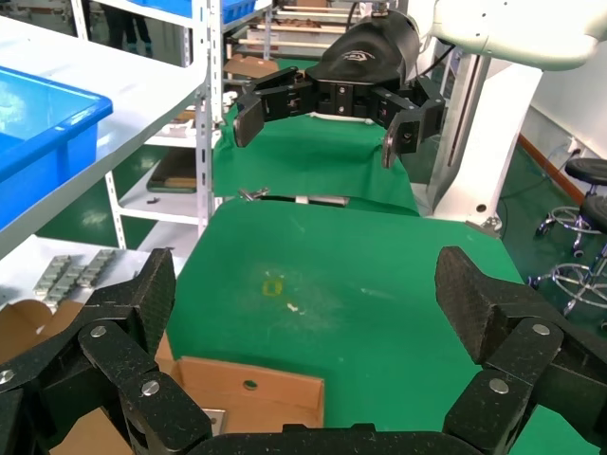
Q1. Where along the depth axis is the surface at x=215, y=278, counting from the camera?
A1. about 69.9 cm

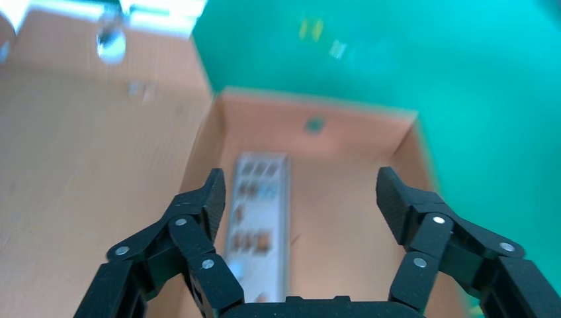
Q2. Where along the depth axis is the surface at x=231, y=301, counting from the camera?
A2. about 7.6 cm

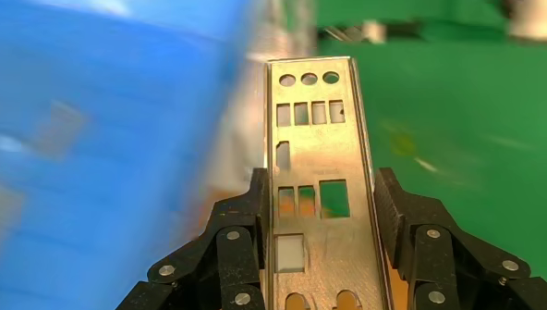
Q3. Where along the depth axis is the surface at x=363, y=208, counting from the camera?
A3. about 15.6 cm

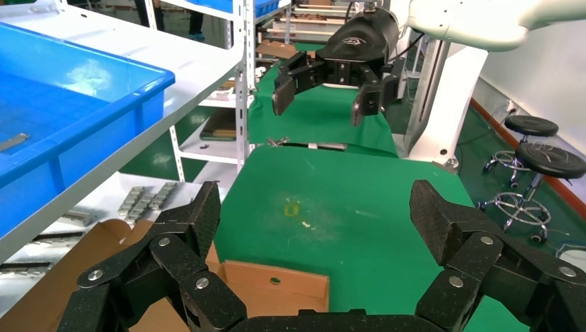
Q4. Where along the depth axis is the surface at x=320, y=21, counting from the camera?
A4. about 273.5 cm

